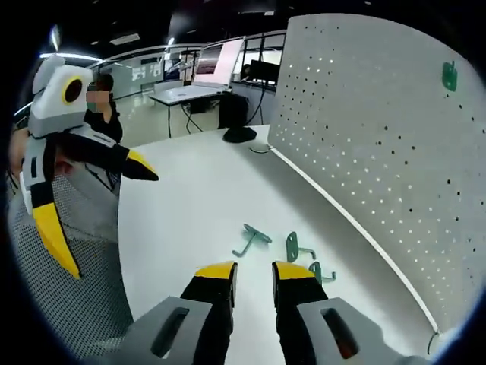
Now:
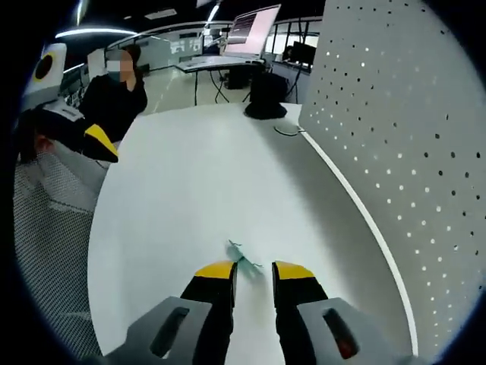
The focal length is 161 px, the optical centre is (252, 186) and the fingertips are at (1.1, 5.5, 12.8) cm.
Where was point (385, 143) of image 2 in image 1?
[343, 152]
